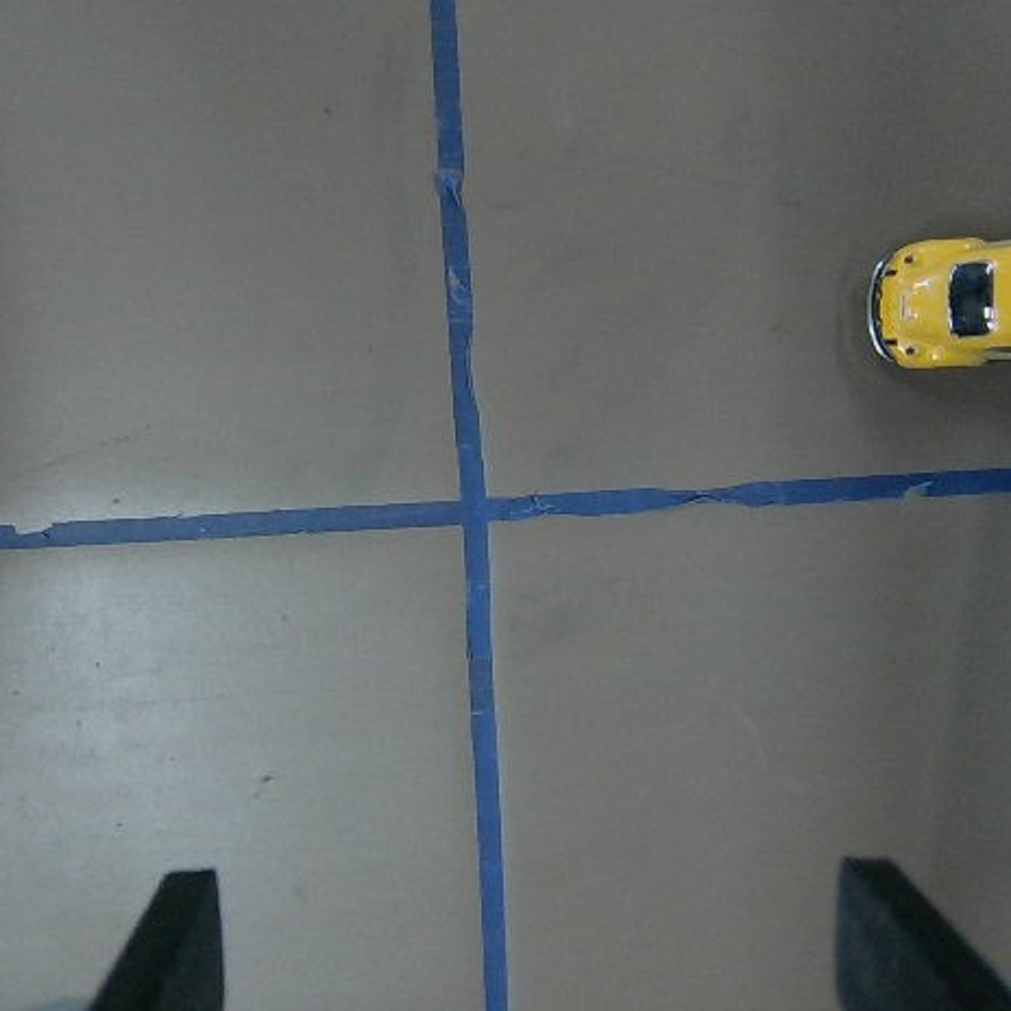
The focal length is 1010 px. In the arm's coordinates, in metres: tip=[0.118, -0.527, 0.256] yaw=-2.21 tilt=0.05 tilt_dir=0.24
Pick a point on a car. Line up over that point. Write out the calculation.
Car: at (953, 303)
Going straight down, the gripper lands at: (502, 624)
Gap right in the image ≈ 0.166 m
Gap up in the image ≈ 0.122 m
Image right, in the arm's axes = (cos(yaw), sin(yaw)) = (cos(-2.21), sin(-2.21)) = (-0.597, -0.803)
Image up, in the arm's axes = (-sin(yaw), cos(yaw)) = (0.803, -0.597)
Move = gap right × image right + gap up × image up = 0.166 × (-0.597, -0.803) + 0.122 × (0.803, -0.597) = (-0.001, -0.206) m
Target = tip + move = (0.118, -0.527) + (-0.001, -0.206) = (0.117, -0.733) m
Distance to move = √((-0.001)² + (-0.206)²) = 0.206 m
Lined up before the move (within 0.02 m)? 0.206 ≥ 0.02, so no
